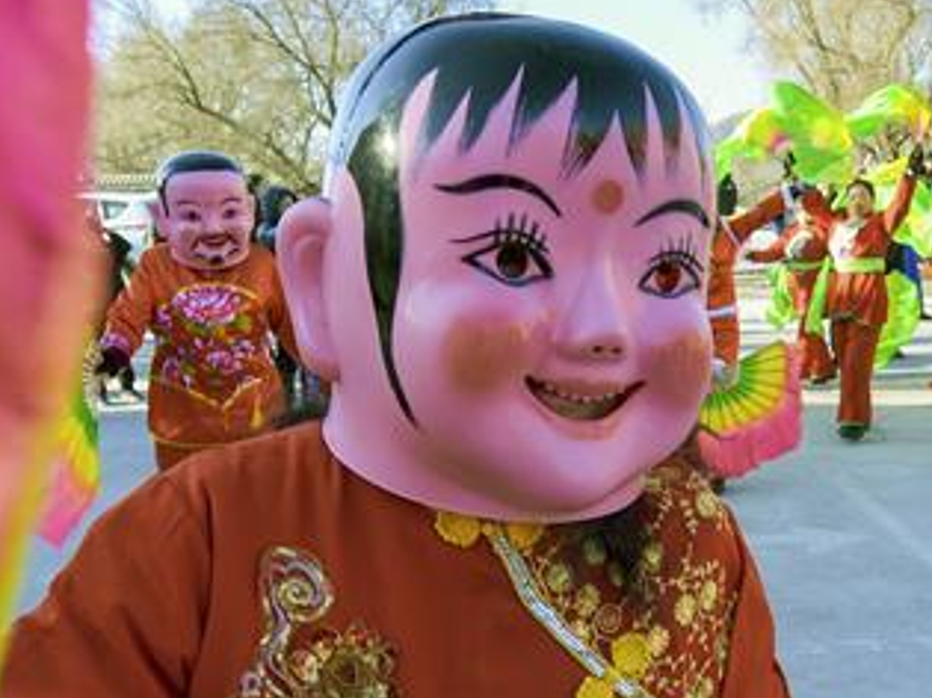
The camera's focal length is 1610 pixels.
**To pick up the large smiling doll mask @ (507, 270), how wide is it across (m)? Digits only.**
0.3

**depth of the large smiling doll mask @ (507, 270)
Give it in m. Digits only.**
1.3

